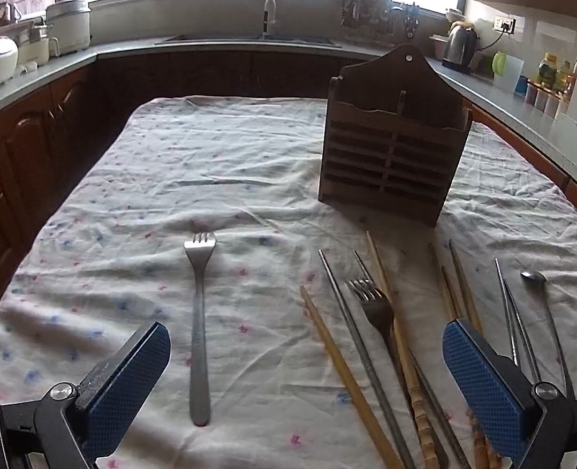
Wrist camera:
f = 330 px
Question: depth of the cloth-covered table at (x=235, y=175)
A) 66.0cm B) 40.4cm
Answer: B

Question: Between the spot at (x=433, y=39) and the wooden utensil holder at (x=395, y=143), how far is it?
A) 319.4cm B) 162.8cm
Answer: B

Question: Which has more distance from the camera: the spot at (x=504, y=66) or the wooden utensil holder at (x=395, y=143)?
A) the wooden utensil holder at (x=395, y=143) B) the spot at (x=504, y=66)
Answer: B

Question: In this picture, how far from the camera is the lone fork at (x=198, y=320)?
A) 47.6cm B) 23.6cm C) 95.9cm D) 11.7cm
Answer: B

Question: So how far away from us is the spot at (x=202, y=64) in this picture?
A) 13.1cm B) 118.7cm C) 27.3cm D) 56.9cm
Answer: B

Question: how far is it the cloth-covered table at (x=235, y=175) to the lone fork at (x=198, y=320)
A) 12.7cm B) 21.7cm
Answer: B

Question: Quick one: depth of the spot at (x=375, y=420)?
A) 10.5cm B) 31.6cm C) 55.0cm D) 18.2cm
Answer: D

